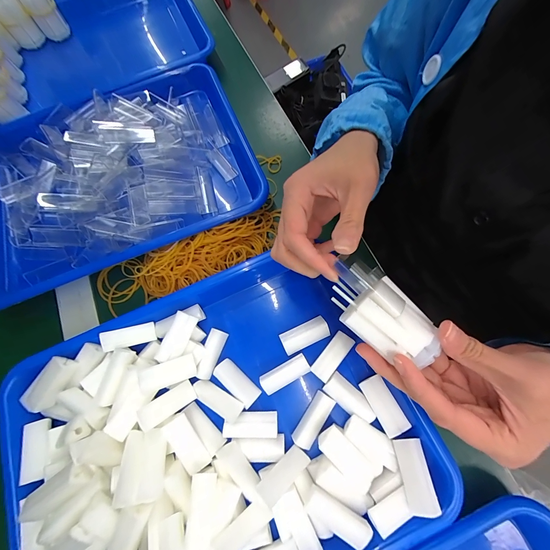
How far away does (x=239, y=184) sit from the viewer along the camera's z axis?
321 mm

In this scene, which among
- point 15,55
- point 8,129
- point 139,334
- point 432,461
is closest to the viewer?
point 432,461

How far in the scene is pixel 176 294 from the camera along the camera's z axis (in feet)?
0.830

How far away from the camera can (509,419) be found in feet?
0.502

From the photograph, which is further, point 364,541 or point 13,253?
point 13,253

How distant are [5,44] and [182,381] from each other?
1.732 ft

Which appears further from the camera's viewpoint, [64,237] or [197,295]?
[64,237]

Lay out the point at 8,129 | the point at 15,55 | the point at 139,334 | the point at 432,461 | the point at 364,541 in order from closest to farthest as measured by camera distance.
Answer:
the point at 364,541, the point at 432,461, the point at 139,334, the point at 8,129, the point at 15,55

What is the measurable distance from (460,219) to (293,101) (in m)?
0.625

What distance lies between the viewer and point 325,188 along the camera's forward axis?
19.5 centimetres

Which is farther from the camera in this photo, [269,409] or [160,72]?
[160,72]

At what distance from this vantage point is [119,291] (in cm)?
29.3

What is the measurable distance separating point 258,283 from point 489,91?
0.740ft

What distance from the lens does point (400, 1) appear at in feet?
0.844

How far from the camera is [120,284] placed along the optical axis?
0.293 metres

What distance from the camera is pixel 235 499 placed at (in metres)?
0.202

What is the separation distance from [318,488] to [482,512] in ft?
0.391

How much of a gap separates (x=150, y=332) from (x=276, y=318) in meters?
0.122

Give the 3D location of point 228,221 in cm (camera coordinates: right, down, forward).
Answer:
(-4.9, -5.7, 27.8)

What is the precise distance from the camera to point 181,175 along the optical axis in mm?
310

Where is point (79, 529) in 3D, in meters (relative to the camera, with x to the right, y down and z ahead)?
(-0.134, 0.174, 0.180)

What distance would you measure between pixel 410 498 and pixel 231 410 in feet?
0.490

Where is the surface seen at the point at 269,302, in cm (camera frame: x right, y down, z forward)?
(-0.5, 2.8, 27.2)
